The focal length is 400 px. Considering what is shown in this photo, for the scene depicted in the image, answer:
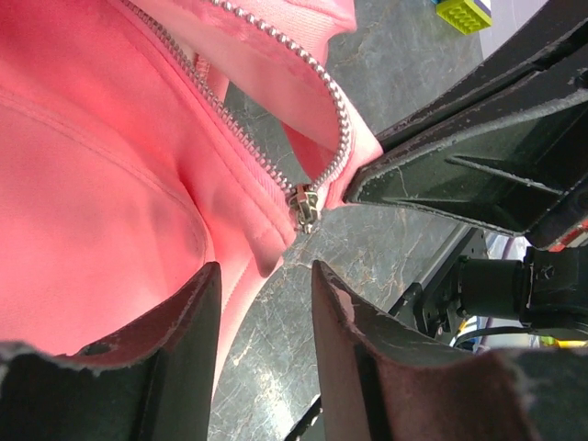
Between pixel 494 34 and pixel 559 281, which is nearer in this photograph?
pixel 559 281

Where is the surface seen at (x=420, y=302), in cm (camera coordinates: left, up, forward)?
(-12.0, -7.9, 38.7)

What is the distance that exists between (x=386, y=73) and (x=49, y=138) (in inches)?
11.77

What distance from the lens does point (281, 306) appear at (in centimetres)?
25.0

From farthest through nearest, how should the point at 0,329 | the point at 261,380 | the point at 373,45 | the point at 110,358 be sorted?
the point at 373,45
the point at 261,380
the point at 0,329
the point at 110,358

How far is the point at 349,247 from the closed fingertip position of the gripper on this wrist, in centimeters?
16.9

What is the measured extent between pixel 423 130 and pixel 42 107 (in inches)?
5.57

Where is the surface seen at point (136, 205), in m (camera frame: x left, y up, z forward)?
(0.069, 0.007, 0.170)

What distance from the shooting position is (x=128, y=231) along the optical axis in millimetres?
167

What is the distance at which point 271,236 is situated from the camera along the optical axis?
5.74 inches

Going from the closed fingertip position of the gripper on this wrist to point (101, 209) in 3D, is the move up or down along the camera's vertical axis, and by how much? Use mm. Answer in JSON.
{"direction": "up", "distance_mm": 24}

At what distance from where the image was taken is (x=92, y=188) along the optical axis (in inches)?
6.18

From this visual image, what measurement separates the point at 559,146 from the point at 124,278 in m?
0.179

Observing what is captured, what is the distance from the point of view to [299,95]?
0.134m

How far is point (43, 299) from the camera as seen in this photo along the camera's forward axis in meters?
0.143

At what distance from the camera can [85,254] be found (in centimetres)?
15.4

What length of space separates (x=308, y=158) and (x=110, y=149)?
0.271 feet

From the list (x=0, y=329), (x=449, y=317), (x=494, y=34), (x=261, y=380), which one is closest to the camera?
(x=0, y=329)

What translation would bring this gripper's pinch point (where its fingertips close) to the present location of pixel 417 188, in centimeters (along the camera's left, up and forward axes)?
(-5.6, 3.1, 0.1)

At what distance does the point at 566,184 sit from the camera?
151mm

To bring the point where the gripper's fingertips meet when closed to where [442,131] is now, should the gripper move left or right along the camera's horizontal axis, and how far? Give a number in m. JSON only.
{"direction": "right", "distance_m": 0.061}

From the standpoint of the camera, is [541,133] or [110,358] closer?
[110,358]

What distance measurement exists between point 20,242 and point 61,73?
0.066 meters

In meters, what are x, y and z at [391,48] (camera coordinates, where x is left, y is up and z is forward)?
(-0.090, 0.160, 0.375)

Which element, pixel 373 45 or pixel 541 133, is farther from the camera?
pixel 373 45

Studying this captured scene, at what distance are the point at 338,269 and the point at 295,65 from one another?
0.194 m

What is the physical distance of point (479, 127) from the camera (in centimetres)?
13.3
